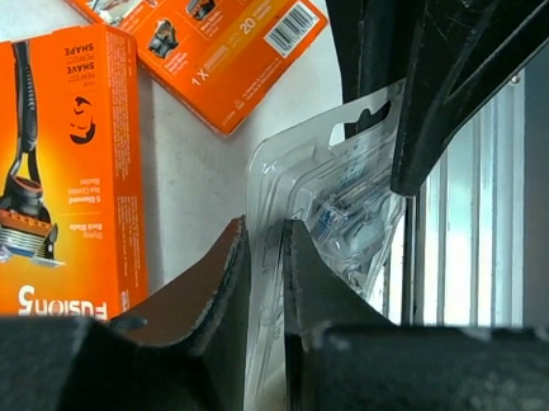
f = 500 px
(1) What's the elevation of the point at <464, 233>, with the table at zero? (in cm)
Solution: It's 0.0cm up.
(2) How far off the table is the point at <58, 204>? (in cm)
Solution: Its height is 5.2cm.
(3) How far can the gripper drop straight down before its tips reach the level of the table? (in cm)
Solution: The drop is 19.7cm.
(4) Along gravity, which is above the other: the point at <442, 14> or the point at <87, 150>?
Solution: It's the point at <442, 14>.
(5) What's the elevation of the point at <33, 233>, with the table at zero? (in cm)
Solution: It's 4.1cm up.
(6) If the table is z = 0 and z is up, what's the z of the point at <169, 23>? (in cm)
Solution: Its height is 5.0cm.
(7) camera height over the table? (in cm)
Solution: It's 34.4cm up.
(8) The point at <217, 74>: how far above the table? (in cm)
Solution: Its height is 4.9cm.
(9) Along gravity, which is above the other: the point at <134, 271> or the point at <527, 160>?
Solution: The point at <134, 271> is higher.
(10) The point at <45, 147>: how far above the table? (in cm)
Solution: Its height is 4.9cm.
